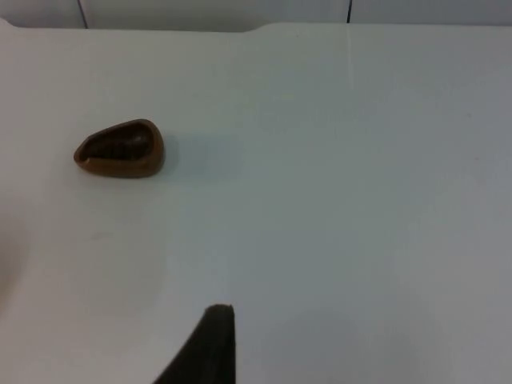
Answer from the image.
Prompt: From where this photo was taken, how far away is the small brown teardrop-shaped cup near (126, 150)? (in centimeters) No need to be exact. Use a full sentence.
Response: Seen from the camera, the small brown teardrop-shaped cup near (126, 150) lies at a depth of 53 cm.

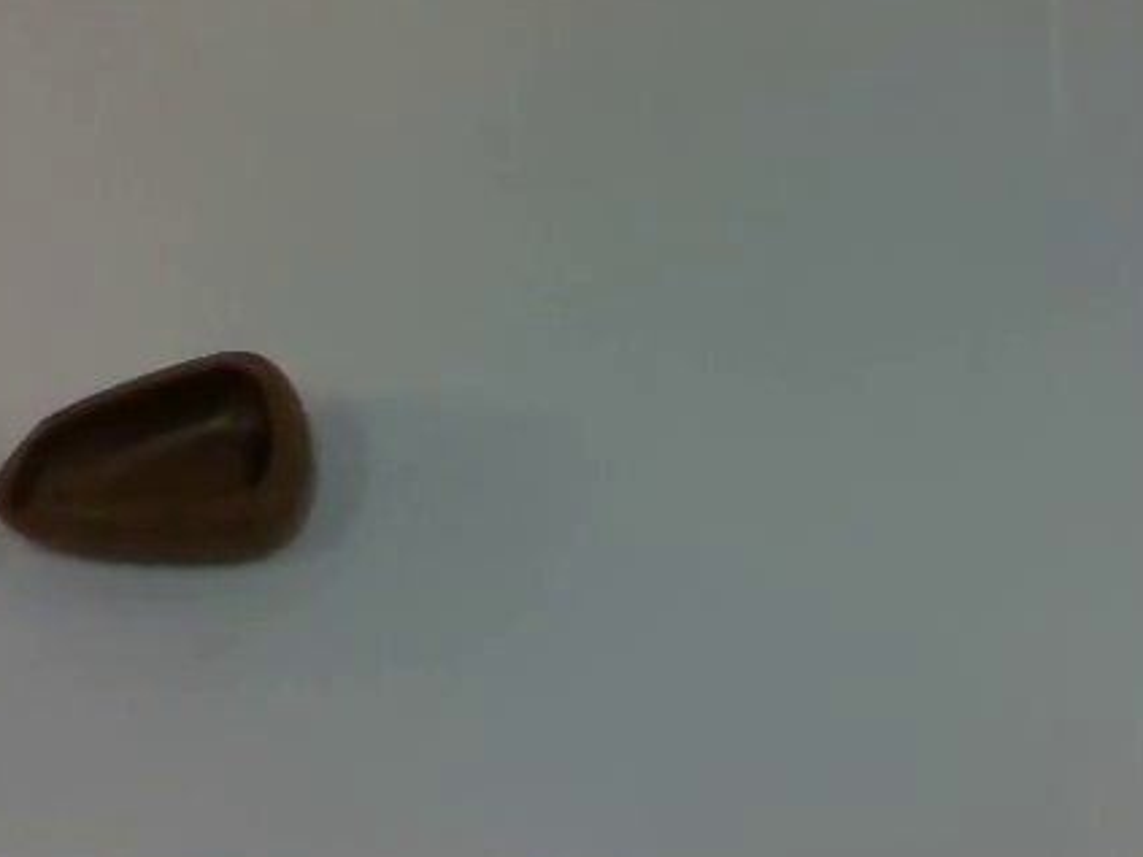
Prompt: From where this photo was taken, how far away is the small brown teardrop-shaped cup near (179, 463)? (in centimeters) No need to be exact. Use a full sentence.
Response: Seen from the camera, the small brown teardrop-shaped cup near (179, 463) lies at a depth of 53 cm.

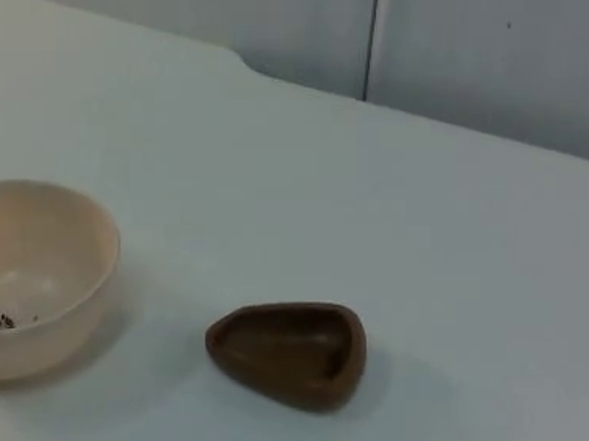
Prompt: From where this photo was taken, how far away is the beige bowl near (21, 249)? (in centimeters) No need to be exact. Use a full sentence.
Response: Seen from the camera, the beige bowl near (21, 249) lies at a depth of 63 cm.

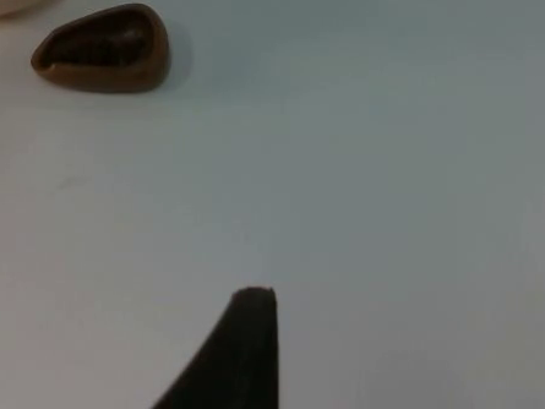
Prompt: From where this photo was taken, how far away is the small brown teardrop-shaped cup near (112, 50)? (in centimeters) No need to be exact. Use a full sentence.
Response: Seen from the camera, the small brown teardrop-shaped cup near (112, 50) lies at a depth of 53 cm.

